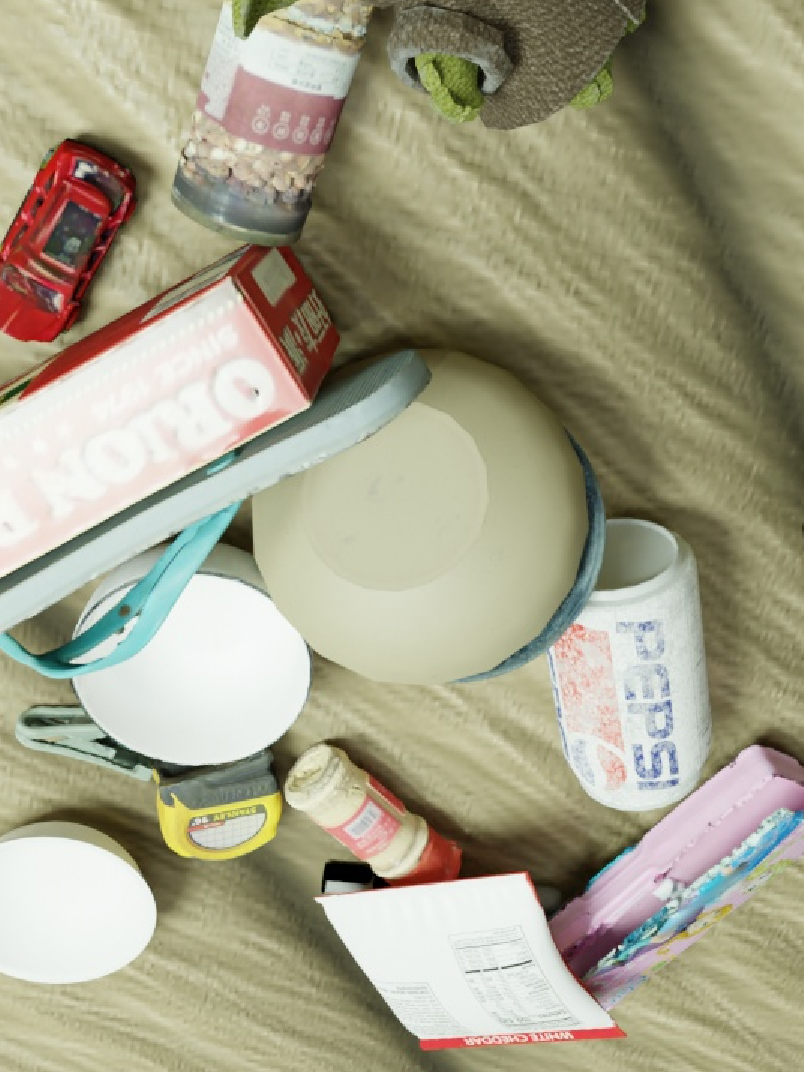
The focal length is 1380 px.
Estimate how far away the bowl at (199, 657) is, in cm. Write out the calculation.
Edges: (70, 682), (311, 682)
True size ≈ 11.7 cm
Apparent size = 311 - 70 = 241 px
Depth = focal length · true size / apparent size = 1380 · 11.7 / 241 = 67.0 cm
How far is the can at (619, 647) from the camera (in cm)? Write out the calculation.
Edges: (614, 518), (641, 811)
True size ≈ 14.7 cm
Apparent size = √((641 - 614)² + (811 - 518)²) = 294 px
Depth = focal length · true size / apparent size = 1380 · 14.7 / 294 = 69.0 cm
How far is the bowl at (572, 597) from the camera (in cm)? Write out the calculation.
Edges: (576, 438), (468, 683)
True size ≈ 12.6 cm
Apparent size = √((576 - 468)² + (683 - 438)²) = 268 px
Depth = focal length · true size / apparent size = 1380 · 12.6 / 268 = 64.9 cm
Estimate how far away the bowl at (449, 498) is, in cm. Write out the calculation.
Edges: (311, 646), (564, 425)
True size ≈ 14.5 cm
Apparent size = √((564 - 311)² + (646 - 425)²) = 336 px
Depth = focal length · true size / apparent size = 1380 · 14.5 / 336 = 59.6 cm
